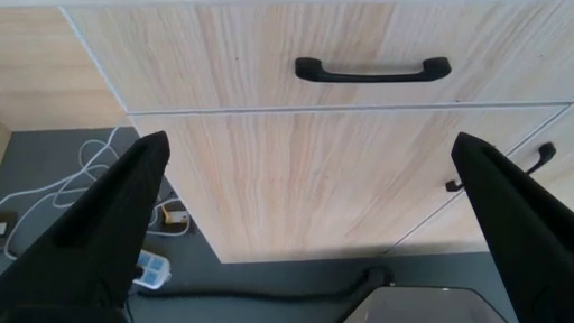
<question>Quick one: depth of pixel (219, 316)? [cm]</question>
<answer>95.7 cm</answer>
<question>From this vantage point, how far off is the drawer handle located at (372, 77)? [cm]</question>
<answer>30.2 cm</answer>
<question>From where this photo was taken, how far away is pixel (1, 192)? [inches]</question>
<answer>40.9 in</answer>
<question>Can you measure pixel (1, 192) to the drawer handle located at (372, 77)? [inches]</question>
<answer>45.1 in</answer>
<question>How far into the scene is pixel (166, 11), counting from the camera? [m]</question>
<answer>0.244 m</answer>
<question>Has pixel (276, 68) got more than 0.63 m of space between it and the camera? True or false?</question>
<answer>False</answer>
